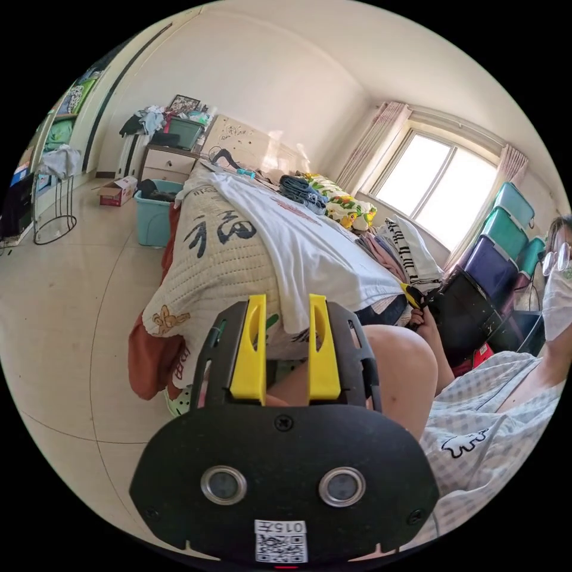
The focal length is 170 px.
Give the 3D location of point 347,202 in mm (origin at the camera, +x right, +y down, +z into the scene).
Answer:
(727, -1084, 1810)

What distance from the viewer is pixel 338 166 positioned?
8.484 ft

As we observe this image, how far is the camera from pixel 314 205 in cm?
112.8

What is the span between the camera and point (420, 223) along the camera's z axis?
6.327 feet

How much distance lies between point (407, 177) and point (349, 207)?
61.93 inches

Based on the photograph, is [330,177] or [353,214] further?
[330,177]

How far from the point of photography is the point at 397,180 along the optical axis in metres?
2.13

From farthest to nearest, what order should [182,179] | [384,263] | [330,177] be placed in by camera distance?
[330,177]
[182,179]
[384,263]

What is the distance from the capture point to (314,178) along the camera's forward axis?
6.661 feet

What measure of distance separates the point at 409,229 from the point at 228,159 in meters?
2.02

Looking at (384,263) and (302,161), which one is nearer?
(384,263)

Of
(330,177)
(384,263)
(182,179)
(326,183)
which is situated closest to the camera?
(384,263)

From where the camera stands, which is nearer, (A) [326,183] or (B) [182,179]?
(B) [182,179]

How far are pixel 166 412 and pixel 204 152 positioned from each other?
2.65 metres

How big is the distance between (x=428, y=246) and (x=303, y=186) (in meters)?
1.88

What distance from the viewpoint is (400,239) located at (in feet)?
2.62

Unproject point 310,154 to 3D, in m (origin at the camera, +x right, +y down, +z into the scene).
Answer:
(0.407, -2.554, 2.494)

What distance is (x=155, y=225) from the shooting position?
2.595 ft

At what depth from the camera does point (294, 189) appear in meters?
1.06

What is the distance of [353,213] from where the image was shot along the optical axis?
5.615 feet

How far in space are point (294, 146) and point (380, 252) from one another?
272.6 centimetres

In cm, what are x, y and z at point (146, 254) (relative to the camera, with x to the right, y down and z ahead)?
(-89.3, -22.8, 81.6)

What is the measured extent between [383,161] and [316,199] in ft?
7.87
